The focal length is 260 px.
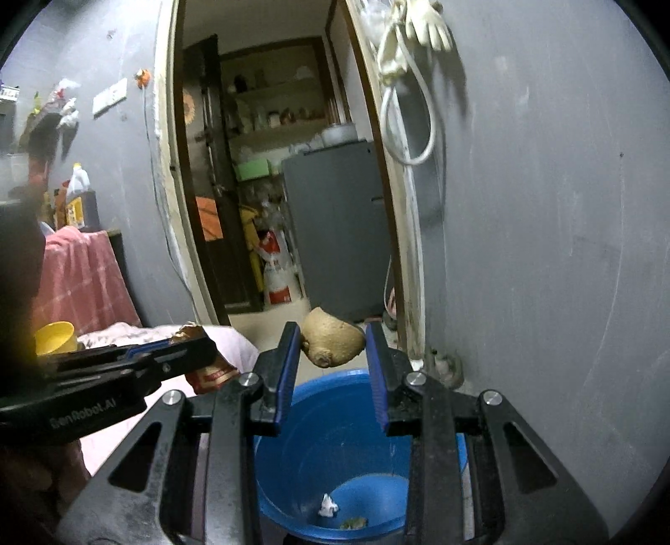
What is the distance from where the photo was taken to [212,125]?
1.328 metres

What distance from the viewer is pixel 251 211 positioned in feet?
5.279

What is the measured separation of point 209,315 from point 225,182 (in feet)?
3.255

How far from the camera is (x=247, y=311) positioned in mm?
1665

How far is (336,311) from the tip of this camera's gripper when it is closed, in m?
1.141

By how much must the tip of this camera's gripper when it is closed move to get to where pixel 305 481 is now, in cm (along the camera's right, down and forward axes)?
(-4.4, 33.1, 19.7)

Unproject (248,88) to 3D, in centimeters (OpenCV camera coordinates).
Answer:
(-66.8, -145.7, 166.2)

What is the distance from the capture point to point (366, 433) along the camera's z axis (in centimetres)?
38.2

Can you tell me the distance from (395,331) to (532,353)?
752mm

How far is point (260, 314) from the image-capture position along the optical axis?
1.626 m

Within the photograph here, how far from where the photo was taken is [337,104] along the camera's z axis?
5.585ft

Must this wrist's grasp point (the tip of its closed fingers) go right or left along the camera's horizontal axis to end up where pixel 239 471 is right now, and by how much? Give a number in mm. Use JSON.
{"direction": "left", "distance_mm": 23}

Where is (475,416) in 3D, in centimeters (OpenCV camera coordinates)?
(4.7, 4.8, 6.3)

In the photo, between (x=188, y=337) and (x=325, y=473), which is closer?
(x=188, y=337)

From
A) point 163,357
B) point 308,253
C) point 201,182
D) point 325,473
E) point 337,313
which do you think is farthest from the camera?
point 201,182

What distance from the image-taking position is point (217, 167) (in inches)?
55.53

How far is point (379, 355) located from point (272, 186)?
1.867 meters

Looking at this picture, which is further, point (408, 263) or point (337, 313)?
point (337, 313)

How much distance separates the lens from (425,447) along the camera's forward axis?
0.051m

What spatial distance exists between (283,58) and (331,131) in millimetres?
1220

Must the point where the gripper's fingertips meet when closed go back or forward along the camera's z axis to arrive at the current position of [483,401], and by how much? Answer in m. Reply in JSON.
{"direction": "back", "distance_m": 0.066}

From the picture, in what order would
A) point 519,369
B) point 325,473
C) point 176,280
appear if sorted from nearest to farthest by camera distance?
1. point 325,473
2. point 519,369
3. point 176,280

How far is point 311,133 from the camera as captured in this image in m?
1.883

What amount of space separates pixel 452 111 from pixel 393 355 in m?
0.710

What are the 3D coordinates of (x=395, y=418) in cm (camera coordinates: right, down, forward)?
(2.0, 4.7, 6.8)

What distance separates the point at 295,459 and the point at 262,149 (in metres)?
2.050

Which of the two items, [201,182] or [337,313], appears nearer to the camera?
[337,313]
